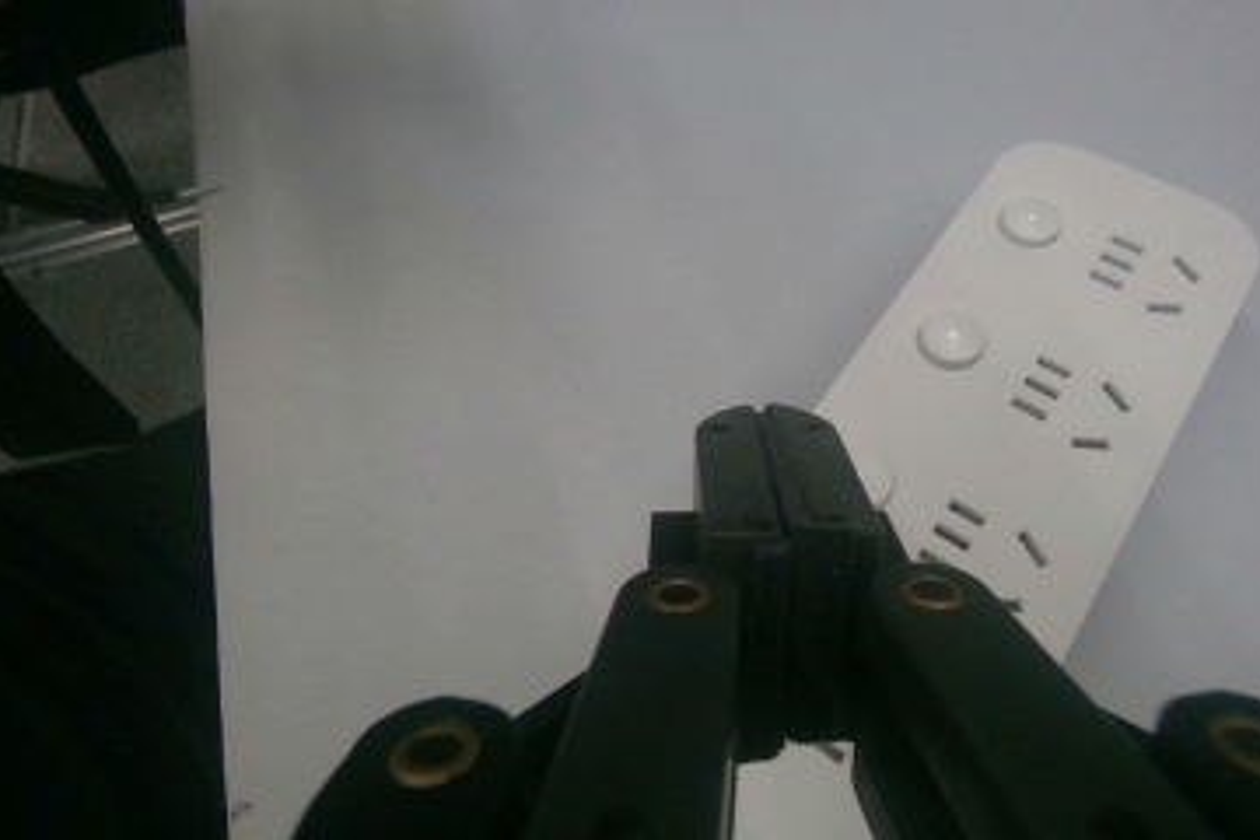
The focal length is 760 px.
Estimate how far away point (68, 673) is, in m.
0.242
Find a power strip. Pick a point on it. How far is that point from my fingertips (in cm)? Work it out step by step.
Where the fingertips would meet: pixel (738, 464), depth ≈ 11.2 cm
Power strip: pixel (1009, 393), depth ≈ 17.0 cm
Forward = object depth - fingertip depth = 17.0 - 11.2 = 5.8 cm
Right of the fingertips ≈ 6.6 cm
Down from the fingertips ≈ -1.2 cm
Total distance = √(forward² + right² + down²) = √(5.8² + 6.6² + (-1.2)²) = 8.9 cm
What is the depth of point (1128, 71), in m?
0.260
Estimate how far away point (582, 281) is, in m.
0.233
